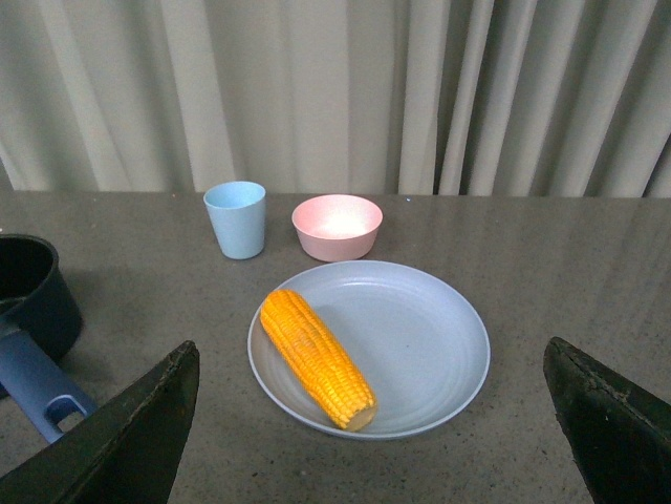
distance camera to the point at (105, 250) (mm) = 571
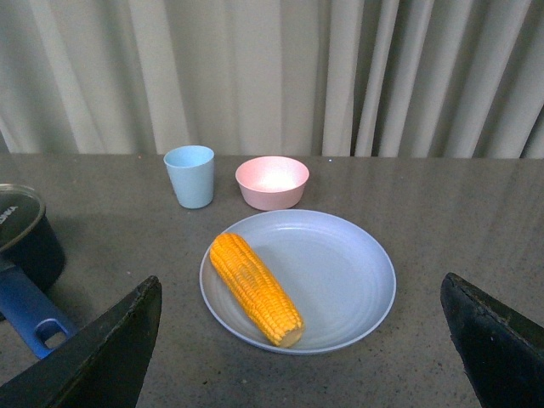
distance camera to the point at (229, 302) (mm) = 375
